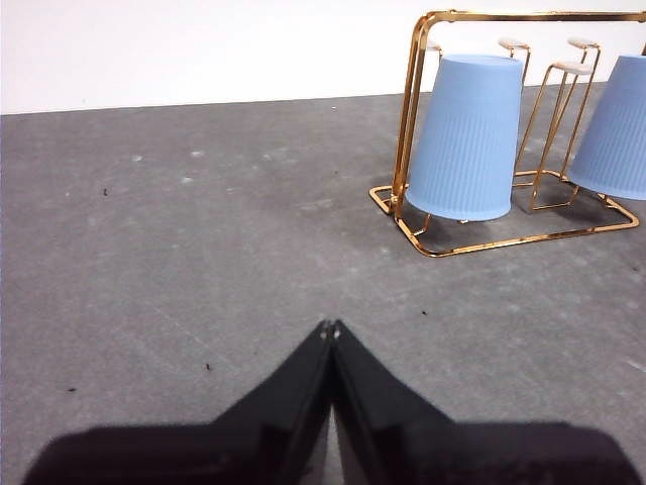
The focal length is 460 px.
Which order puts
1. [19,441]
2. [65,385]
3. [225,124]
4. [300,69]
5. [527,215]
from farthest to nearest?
[300,69]
[225,124]
[527,215]
[65,385]
[19,441]

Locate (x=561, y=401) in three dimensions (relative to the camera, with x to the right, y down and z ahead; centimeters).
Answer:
(12.9, 8.8, 25.7)

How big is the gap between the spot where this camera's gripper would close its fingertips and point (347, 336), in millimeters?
17

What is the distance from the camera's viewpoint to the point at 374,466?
0.240 feet

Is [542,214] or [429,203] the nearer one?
[429,203]

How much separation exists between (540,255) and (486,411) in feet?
0.586

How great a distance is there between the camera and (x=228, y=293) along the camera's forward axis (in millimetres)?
322

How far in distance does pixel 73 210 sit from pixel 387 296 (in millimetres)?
287

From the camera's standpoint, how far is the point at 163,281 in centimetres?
32.9

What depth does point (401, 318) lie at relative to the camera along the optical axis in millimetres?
308

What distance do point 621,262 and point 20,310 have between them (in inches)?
17.59

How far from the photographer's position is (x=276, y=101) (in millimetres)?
716

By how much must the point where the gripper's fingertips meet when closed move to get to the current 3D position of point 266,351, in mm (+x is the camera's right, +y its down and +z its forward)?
(-39, 39, 146)

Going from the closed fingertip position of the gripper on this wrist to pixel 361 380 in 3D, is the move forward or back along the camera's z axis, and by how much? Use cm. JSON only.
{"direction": "back", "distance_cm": 3.9}

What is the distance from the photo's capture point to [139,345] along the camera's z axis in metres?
0.278

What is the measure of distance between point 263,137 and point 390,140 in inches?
6.39

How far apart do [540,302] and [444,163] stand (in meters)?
0.121

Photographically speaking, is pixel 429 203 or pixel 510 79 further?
pixel 429 203

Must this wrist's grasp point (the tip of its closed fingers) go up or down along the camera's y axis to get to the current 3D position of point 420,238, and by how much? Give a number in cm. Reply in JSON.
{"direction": "up", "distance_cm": 3.0}

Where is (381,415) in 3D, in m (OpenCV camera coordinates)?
(0.009, 0.030, 0.081)

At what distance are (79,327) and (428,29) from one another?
31.0 centimetres

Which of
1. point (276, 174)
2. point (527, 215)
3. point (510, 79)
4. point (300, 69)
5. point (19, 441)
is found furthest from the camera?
point (300, 69)

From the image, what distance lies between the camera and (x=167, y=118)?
62.4cm

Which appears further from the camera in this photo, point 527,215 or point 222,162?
point 222,162

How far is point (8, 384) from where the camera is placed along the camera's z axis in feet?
0.820

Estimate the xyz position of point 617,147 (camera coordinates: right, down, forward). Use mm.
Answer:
(234, -79, 376)

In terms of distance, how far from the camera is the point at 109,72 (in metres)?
0.633
